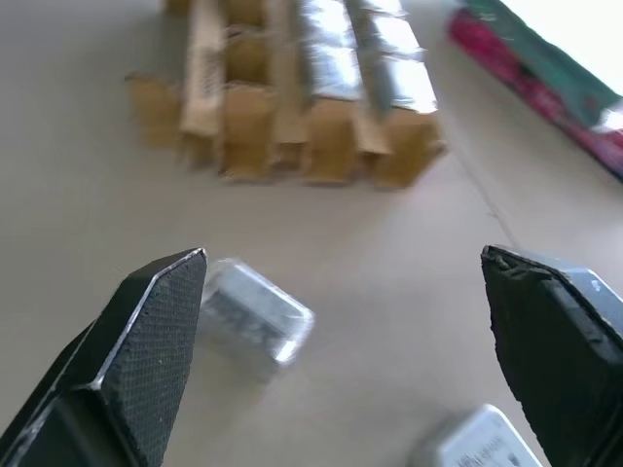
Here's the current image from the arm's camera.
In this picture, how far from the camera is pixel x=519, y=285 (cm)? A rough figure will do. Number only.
8
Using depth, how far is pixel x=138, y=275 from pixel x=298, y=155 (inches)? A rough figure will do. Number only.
6
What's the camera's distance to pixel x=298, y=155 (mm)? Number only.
203
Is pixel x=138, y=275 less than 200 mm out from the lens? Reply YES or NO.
YES
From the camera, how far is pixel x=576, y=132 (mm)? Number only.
314
